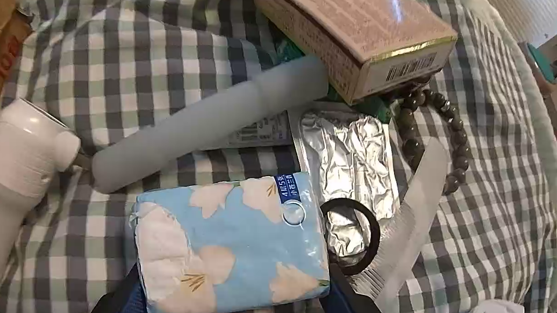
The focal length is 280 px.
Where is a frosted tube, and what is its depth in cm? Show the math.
Position in the image: (210, 124)
Edges: (198, 101), (216, 140)
Apparent span = √((216 − 198)² + (140 − 101)²) = 43 px
Actual span ≈ 2.0 cm
Depth = focal length × actual span ÷ apparent span = 280 × 2.0 ÷ 43 = 13.0 cm
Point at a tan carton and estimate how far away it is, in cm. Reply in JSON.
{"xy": [352, 18], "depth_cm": 10.3}
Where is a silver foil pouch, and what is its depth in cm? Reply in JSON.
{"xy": [352, 165], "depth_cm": 13.9}
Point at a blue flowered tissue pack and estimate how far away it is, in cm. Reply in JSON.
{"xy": [231, 245], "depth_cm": 9.7}
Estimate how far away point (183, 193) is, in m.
0.103
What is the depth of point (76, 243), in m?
0.111
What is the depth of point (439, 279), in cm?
13.1
